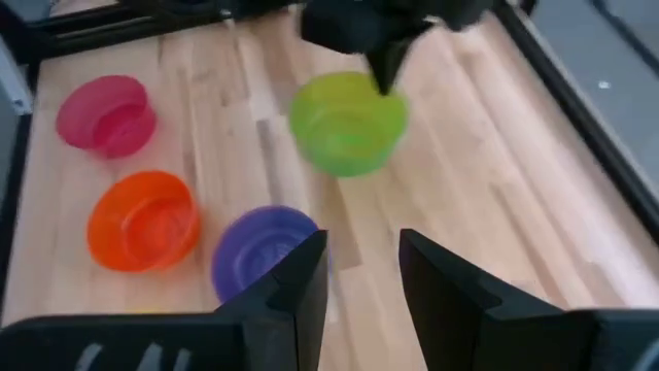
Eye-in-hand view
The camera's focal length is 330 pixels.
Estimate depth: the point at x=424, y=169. 0.43 meters
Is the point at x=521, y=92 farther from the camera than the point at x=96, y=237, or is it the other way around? The point at x=521, y=92
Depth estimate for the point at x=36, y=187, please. 0.44 meters
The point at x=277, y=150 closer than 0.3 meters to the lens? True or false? False
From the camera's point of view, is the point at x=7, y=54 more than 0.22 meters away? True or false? True
